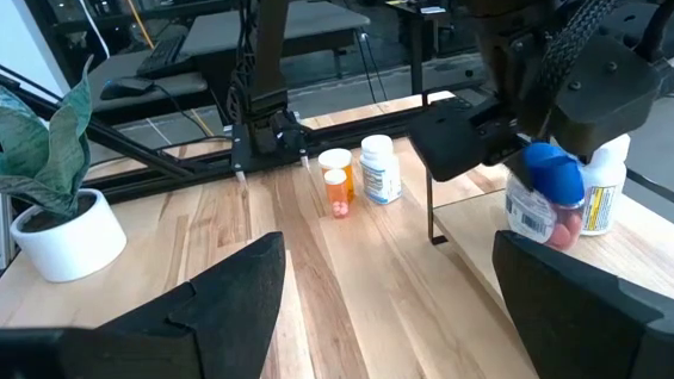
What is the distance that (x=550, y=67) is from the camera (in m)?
0.23

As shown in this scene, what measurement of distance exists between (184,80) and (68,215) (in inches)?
23.45

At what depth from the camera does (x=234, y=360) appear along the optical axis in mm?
74

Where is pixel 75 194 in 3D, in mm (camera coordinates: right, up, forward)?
(-319, -6, 488)

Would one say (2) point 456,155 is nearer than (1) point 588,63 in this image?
No

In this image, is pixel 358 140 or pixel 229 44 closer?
pixel 358 140

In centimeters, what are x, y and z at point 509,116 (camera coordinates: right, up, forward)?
(13.2, 5.6, 28.7)

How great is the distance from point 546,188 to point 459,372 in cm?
17.0

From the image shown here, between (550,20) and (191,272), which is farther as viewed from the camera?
(191,272)

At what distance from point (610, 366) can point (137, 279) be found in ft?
1.66

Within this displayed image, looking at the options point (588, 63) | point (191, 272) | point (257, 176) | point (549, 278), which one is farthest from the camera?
point (257, 176)

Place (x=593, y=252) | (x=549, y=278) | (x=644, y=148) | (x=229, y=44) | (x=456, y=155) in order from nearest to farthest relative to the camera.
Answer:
1. (x=549, y=278)
2. (x=456, y=155)
3. (x=593, y=252)
4. (x=229, y=44)
5. (x=644, y=148)

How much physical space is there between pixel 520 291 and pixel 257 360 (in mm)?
62

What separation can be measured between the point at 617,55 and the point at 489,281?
19.8cm

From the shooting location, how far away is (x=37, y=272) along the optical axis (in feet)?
1.69

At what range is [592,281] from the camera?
0.07m

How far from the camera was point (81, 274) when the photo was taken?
0.49 meters

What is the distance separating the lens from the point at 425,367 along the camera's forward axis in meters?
0.32

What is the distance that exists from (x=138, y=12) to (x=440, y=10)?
240.8 centimetres

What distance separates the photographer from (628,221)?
36.3 centimetres

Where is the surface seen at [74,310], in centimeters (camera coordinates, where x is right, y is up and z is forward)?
(-29.0, -13.4, 44.5)

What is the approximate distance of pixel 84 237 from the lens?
47.7cm

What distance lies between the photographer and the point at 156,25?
320.6 cm
